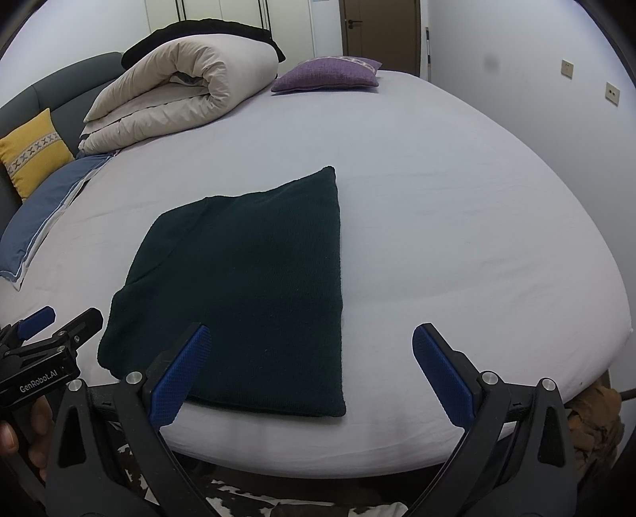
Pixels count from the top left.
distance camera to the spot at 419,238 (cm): 28.1
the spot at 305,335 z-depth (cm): 19.4
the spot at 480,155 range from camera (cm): 41.6
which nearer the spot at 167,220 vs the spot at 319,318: spot at 319,318
